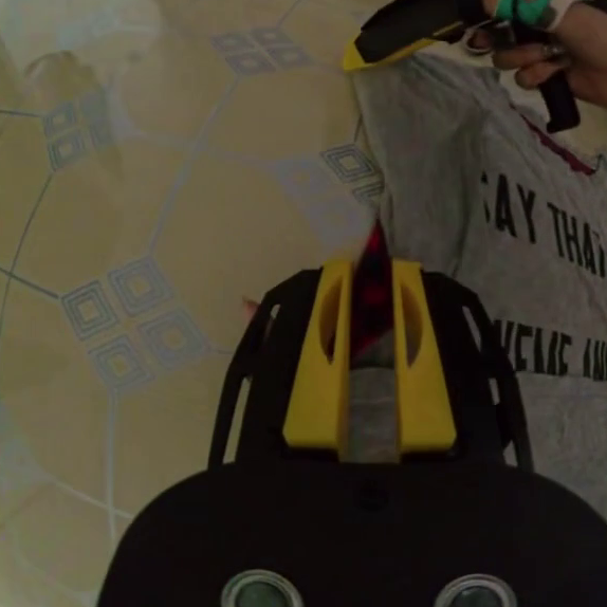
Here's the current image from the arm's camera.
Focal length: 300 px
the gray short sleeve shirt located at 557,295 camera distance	19.9 centimetres
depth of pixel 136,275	17.2 centimetres
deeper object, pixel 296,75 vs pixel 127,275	pixel 296,75
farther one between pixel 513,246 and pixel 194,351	pixel 513,246
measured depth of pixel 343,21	22.6 centimetres
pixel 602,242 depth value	21.9 centimetres
